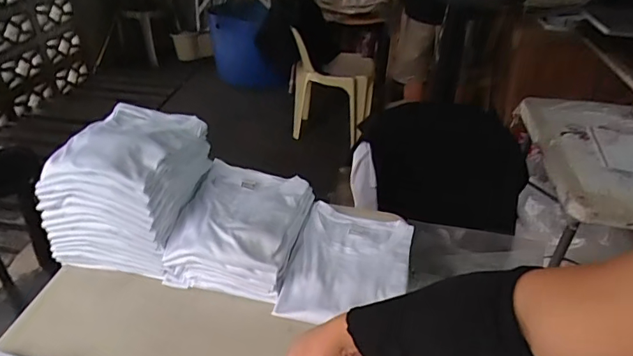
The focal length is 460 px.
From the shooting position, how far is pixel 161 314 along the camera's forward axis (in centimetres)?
74.9

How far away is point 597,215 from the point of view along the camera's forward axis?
102.6 cm

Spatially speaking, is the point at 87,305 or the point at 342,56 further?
the point at 342,56

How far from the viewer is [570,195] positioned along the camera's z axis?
42.20 inches

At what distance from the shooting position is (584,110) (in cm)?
147.8

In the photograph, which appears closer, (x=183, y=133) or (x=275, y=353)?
(x=275, y=353)

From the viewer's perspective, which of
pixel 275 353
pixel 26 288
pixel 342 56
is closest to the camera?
pixel 275 353

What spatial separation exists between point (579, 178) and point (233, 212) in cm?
86.2

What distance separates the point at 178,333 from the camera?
2.354 ft

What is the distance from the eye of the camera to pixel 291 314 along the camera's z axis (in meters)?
0.741

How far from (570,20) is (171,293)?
2568mm

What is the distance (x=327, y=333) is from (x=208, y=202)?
0.389 meters

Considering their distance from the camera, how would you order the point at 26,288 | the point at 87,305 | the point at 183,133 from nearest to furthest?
the point at 87,305
the point at 183,133
the point at 26,288

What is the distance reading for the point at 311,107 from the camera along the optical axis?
2911 mm

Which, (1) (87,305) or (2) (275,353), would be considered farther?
(1) (87,305)

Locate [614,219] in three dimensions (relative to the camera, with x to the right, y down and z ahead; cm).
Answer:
(67.2, 9.4, 103.4)

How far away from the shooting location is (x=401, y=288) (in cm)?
79.9

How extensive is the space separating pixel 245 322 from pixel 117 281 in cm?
25.5

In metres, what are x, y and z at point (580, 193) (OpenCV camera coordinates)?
(0.624, 0.037, 1.081)

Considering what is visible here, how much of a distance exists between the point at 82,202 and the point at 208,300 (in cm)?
25.6

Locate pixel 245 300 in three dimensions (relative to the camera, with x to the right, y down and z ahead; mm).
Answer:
(-119, 206, 774)

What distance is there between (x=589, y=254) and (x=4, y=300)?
1.699 m

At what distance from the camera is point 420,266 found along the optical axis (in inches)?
52.05
